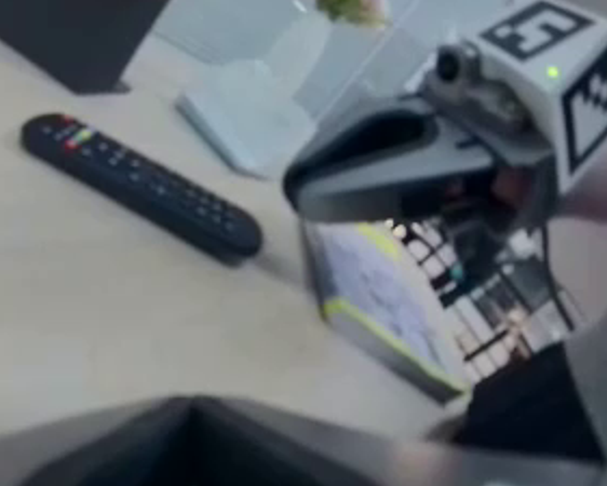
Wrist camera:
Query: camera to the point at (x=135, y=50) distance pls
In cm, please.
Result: About 23.7 centimetres.
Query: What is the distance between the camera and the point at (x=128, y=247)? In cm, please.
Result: The point at (x=128, y=247) sits about 13.9 centimetres away.
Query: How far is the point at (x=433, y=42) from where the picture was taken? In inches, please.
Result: Roughly 65.5 inches from the viewpoint.
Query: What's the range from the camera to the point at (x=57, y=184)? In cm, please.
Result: Roughly 12.7 centimetres from the viewpoint.
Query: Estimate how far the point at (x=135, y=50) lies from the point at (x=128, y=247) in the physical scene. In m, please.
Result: It comes to 0.211 metres.
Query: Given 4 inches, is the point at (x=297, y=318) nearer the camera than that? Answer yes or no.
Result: no
